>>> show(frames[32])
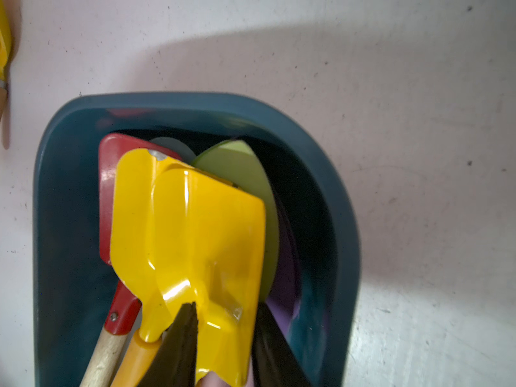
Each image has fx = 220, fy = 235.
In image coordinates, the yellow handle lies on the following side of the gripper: left.
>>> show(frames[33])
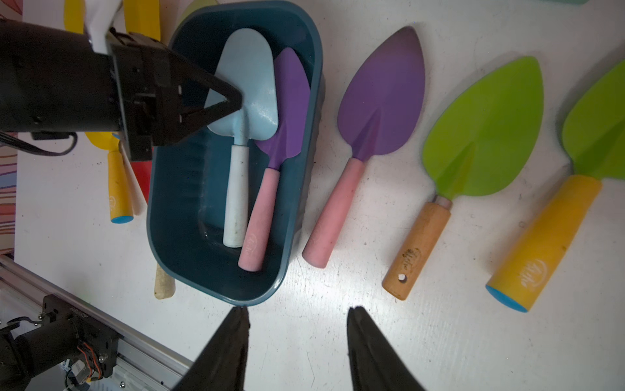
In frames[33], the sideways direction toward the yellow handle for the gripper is right.
